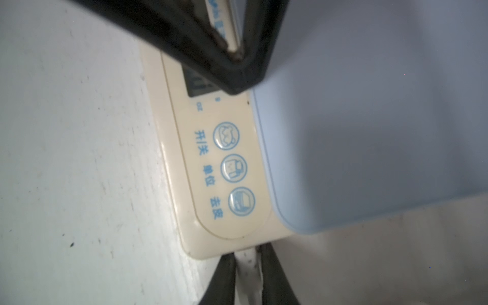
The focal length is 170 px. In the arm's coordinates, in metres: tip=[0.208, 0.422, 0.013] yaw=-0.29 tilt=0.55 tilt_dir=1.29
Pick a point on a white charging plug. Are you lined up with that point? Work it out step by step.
White charging plug: pixel (248, 266)
Spot straight below the gripper: (246, 248)
Gap right in the picture ≈ 0.001 m
Gap up in the picture ≈ -0.009 m
Picture right, in the arm's axes = (cos(yaw), sin(yaw)) = (cos(-0.29), sin(-0.29)) = (0.958, -0.286)
Picture up, in the arm's axes = (-sin(yaw), cos(yaw)) = (0.286, 0.958)
Move = gap right · picture right + gap up · picture up = 0.001 · (0.958, -0.286) + (-0.009) · (0.286, 0.958) = (-0.002, -0.009) m
New position = tip + move = (0.208, 0.422) + (-0.002, -0.009) = (0.206, 0.413) m
Distance to move = √((-0.002)² + (-0.009)²) = 0.009 m
Lined up (within 0.02 m)? 0.009 < 0.02, so yes
